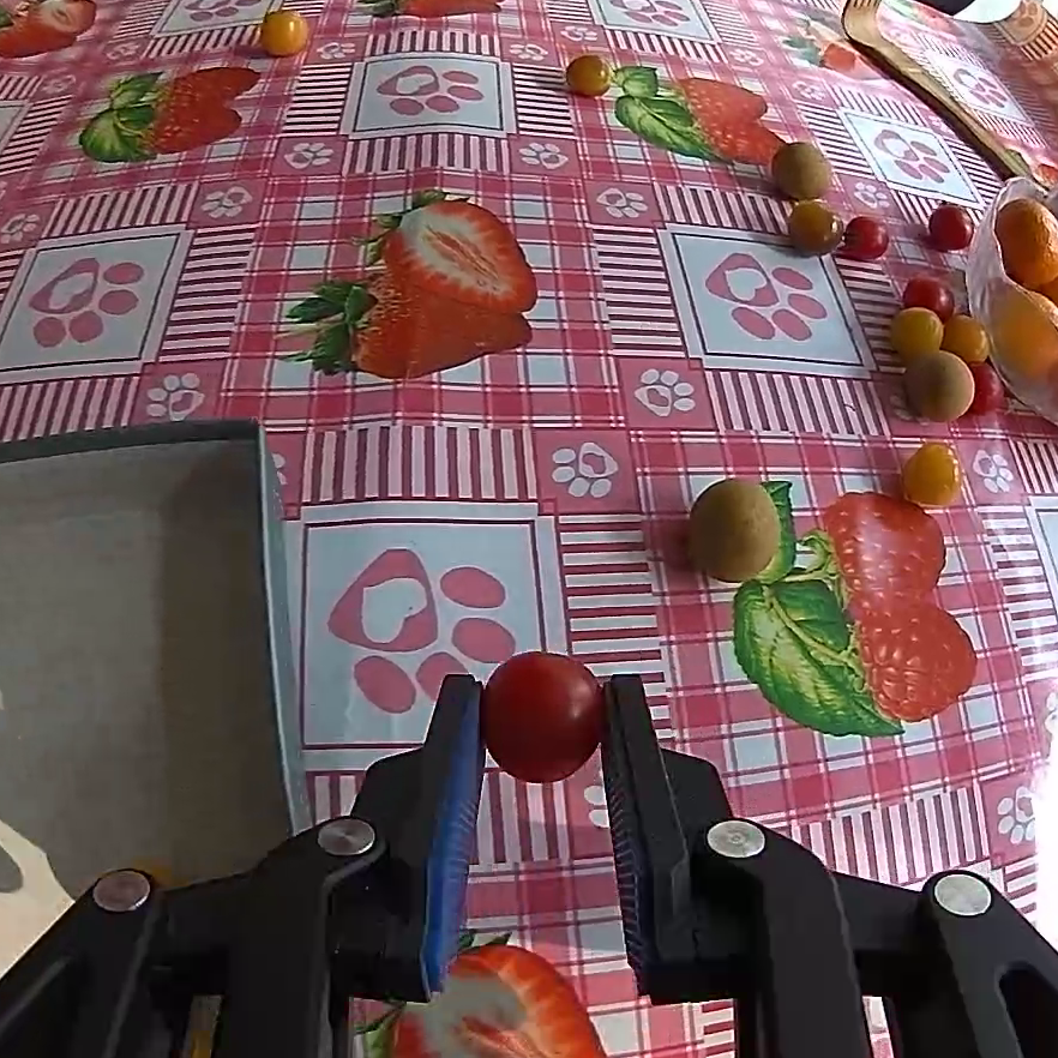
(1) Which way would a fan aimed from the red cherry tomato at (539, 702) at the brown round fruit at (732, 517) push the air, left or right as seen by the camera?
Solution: right
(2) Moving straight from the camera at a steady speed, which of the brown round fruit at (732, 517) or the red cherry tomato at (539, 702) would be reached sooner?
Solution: the red cherry tomato
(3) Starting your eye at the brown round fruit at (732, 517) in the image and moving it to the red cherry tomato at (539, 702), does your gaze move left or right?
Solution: left
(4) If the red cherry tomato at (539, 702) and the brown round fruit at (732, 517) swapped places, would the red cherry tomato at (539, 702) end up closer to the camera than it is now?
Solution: no
